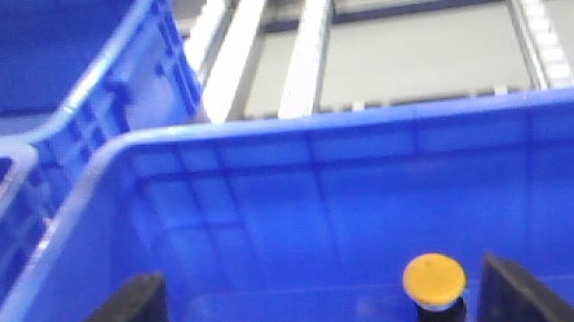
Question: How wide is the yellow button near (x=435, y=279) from the gripper's point of view (inches)?
Answer: 1.5 inches

Question: Looking at this photo, what's the depth of the yellow button near (x=435, y=279) (inches)?
Answer: 15.7 inches

